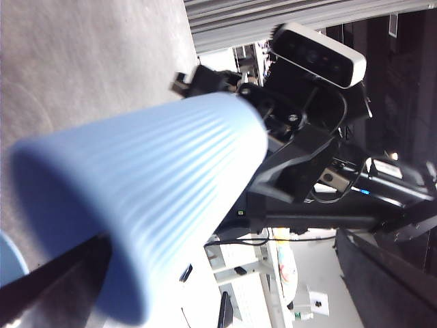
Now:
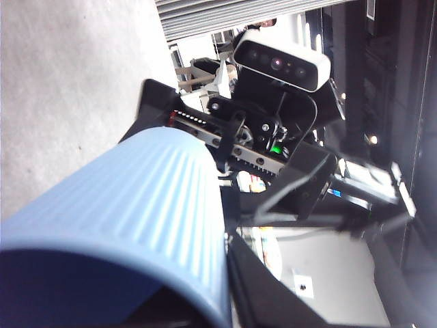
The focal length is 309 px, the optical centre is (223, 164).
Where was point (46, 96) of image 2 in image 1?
[91, 89]
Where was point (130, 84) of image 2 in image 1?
[163, 87]
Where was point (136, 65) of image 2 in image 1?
[168, 69]
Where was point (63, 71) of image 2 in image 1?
[107, 68]
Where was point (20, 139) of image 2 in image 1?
[68, 126]
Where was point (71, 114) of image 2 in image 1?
[112, 109]
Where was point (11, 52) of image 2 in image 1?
[64, 46]
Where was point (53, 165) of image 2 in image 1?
hidden
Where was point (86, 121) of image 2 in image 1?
hidden
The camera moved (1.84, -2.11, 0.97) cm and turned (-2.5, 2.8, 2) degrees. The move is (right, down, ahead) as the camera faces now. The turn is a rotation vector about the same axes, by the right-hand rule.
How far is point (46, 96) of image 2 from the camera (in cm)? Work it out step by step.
Same point in image 1: (91, 89)
Lens distortion: small
Corrected for the turn = (91, 89) rotated by (2.5, -2.8, -2) degrees = (68, 78)
Disparity in x = 68 - 46 = 22 px
Pixels from centre = 68 - 223 = -155 px
Depth = (focal length * move right - pixels from centre * move ahead) / disparity = (309 * 1.84 - (-155) * 0.97) / 22 = (568.56 - (-150.35)) / 22 = 718.91 / 22 = 32.7 cm
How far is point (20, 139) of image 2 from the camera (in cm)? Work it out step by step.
Same point in image 1: (68, 126)
Lens distortion: small
Corrected for the turn = (68, 126) rotated by (2.5, -2.8, -2) degrees = (46, 117)
Disparity in x = 46 - 20 = 26 px
Pixels from centre = 46 - 223 = -177 px
Depth = (focal length * move right - pixels from centre * move ahead) / disparity = (309 * 1.84 - (-177) * 0.97) / 26 = (568.56 - (-171.69)) / 26 = 740.25 / 26 = 28.5 cm
